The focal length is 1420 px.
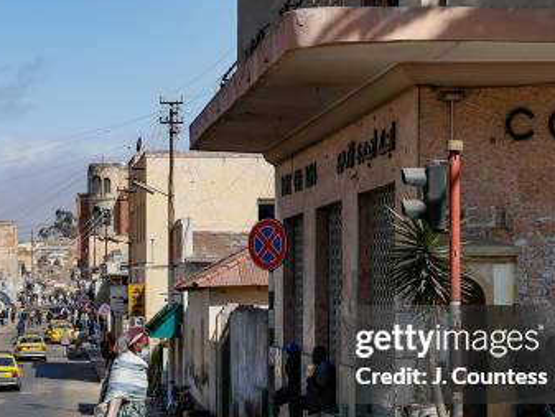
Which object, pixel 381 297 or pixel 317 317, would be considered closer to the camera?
pixel 381 297

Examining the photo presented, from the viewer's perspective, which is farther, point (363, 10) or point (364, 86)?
point (364, 86)

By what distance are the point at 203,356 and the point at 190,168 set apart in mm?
23591

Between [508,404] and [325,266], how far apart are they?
730cm

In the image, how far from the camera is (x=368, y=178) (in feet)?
58.0

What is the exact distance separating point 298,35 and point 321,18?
28 centimetres

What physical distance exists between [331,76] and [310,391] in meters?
4.83

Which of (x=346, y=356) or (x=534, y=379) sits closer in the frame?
(x=534, y=379)

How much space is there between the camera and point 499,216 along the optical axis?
14.8 m

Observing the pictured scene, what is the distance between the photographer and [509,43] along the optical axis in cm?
1341

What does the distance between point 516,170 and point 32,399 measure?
1454 inches

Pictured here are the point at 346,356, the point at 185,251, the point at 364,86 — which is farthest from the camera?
the point at 185,251

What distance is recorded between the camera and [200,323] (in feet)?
131

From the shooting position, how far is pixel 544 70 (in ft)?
47.5

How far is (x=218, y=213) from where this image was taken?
61.9 metres

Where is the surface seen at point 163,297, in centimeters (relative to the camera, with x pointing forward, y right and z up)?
(6594, -528, -413)

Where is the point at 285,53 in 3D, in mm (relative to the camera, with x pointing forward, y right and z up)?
(14044, 81, 1524)

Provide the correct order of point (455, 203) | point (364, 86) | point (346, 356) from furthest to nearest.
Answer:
point (346, 356) → point (364, 86) → point (455, 203)

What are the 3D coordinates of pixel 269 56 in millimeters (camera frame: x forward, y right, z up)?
(14886, -87, 1581)

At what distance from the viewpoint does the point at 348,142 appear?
18.8 meters

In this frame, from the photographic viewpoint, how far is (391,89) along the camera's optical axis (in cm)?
1569

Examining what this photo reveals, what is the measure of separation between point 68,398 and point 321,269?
30.4 metres

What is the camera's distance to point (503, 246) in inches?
572
